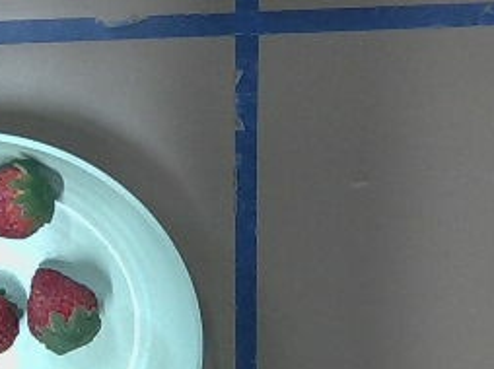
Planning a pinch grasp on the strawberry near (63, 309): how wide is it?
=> 3.2 centimeters
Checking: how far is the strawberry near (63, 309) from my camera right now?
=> 38.6 centimeters
